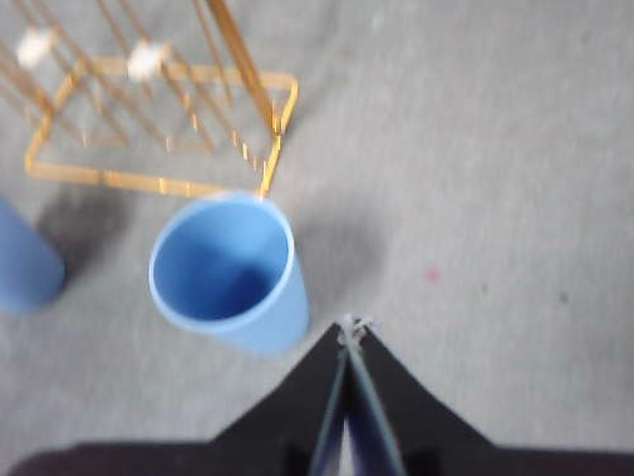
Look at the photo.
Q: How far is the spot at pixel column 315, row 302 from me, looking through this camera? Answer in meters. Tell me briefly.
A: 0.416 meters, roughly.
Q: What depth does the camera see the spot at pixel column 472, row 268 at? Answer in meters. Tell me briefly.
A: I'd estimate 0.403 meters.
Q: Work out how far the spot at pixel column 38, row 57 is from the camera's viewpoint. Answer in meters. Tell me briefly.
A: About 0.381 meters from the camera.
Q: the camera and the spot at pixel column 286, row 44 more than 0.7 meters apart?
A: No.
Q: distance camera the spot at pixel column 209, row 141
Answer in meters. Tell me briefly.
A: 0.483 meters, roughly.
